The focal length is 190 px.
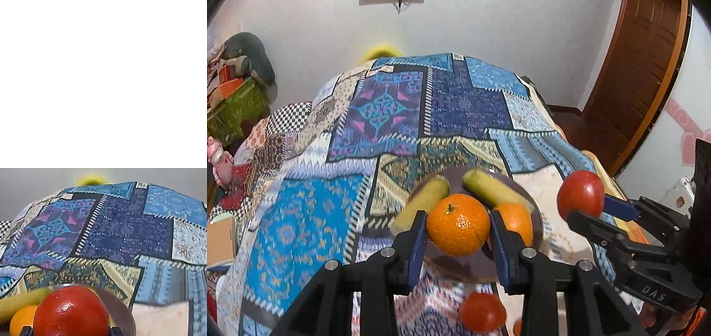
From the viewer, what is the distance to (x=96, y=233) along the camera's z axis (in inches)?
18.51

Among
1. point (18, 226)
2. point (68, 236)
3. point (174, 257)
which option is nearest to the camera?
point (174, 257)

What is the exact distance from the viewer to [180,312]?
250 mm

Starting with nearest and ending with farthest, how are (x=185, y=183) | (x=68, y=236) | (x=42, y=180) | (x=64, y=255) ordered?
(x=64, y=255) < (x=68, y=236) < (x=185, y=183) < (x=42, y=180)

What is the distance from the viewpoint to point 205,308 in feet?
0.780

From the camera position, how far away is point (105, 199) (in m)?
0.567

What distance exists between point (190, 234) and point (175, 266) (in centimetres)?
12.0

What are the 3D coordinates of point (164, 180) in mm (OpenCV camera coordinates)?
(447, -518, 1281)

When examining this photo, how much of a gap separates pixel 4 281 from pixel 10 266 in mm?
67

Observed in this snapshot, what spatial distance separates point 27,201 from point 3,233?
0.713m

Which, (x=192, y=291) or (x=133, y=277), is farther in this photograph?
(x=133, y=277)

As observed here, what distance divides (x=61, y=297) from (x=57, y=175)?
142.2 centimetres

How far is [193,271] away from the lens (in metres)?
0.361

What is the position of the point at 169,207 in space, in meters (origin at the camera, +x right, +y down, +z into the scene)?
(0.190, -0.133, 0.530)

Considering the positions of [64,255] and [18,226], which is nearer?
[64,255]

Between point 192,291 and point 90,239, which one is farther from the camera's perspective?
point 90,239

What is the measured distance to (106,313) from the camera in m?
0.109

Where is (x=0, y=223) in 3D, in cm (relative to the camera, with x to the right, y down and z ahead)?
(-51.1, -15.9, 88.1)

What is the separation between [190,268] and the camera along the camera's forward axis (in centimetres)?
37.3

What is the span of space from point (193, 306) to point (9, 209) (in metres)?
1.647

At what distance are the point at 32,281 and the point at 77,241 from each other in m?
0.149

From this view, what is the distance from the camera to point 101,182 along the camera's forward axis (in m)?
1.340

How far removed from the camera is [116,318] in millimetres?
267
